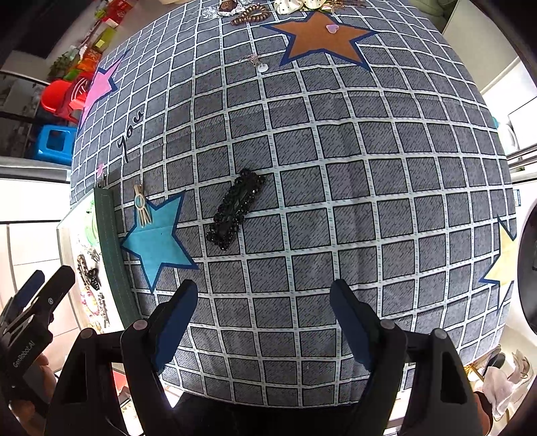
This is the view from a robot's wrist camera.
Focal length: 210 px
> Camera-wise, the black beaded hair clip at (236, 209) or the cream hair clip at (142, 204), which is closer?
the black beaded hair clip
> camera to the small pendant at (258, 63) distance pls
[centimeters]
18.5 cm
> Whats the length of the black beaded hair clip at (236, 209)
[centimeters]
8.0 cm
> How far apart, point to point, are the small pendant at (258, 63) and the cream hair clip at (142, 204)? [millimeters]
221 mm
